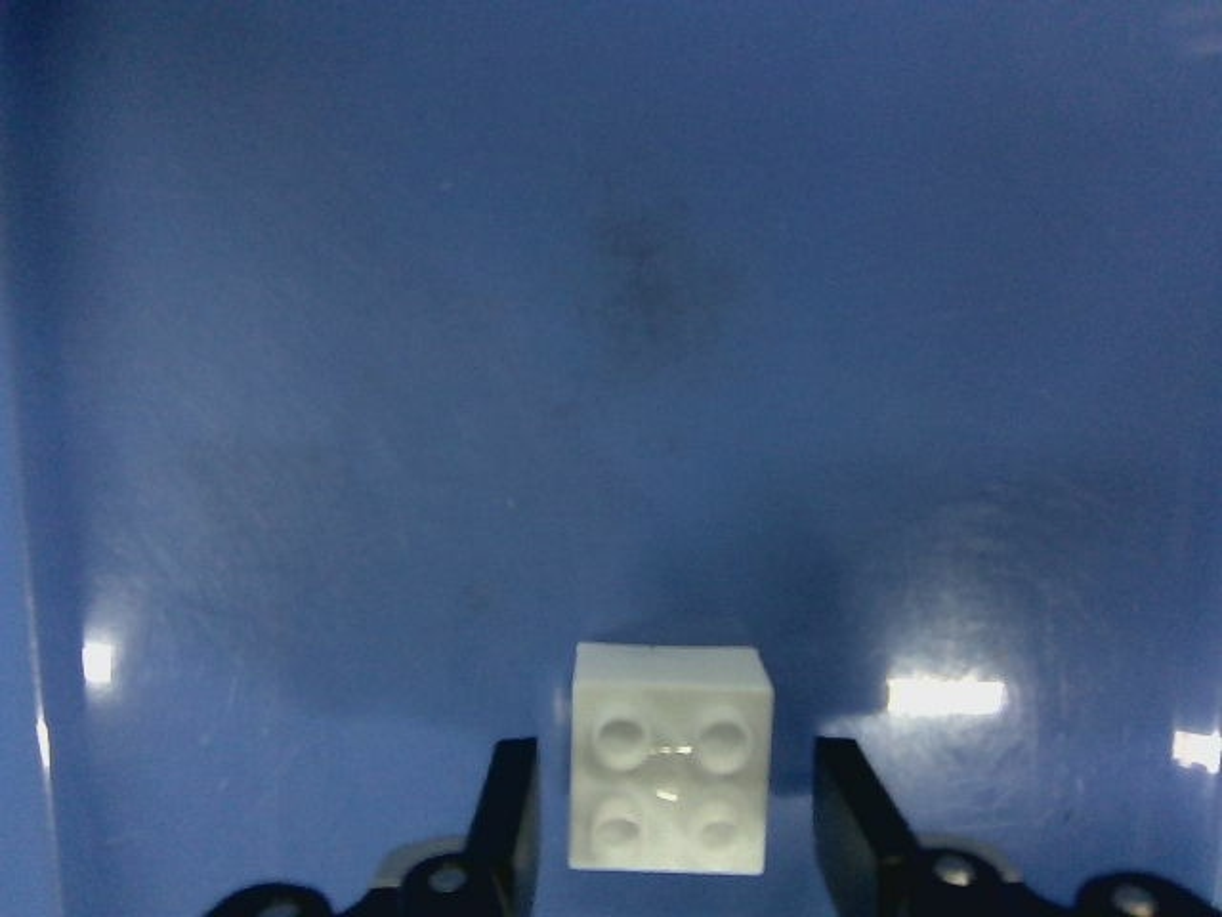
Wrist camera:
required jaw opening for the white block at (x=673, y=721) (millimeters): 32
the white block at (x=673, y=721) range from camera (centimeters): 14.3
